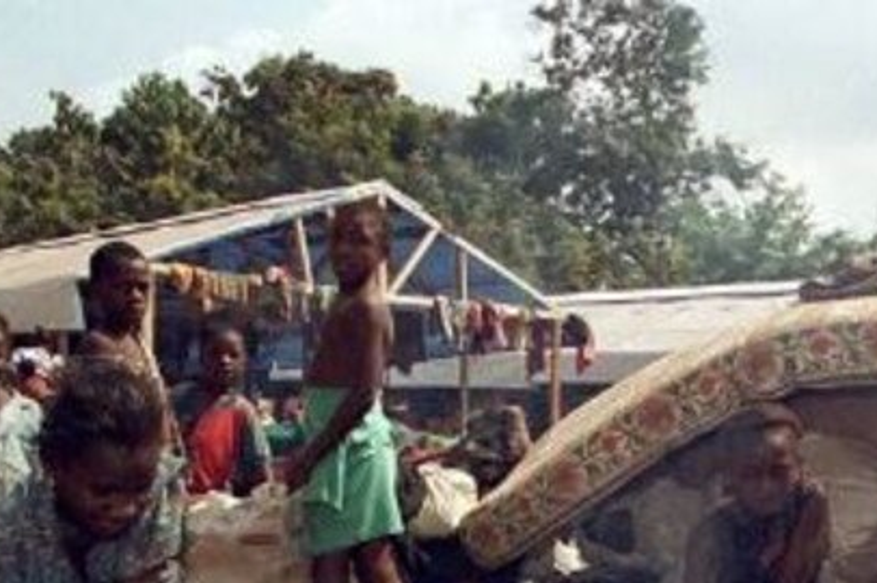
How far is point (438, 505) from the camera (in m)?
5.027
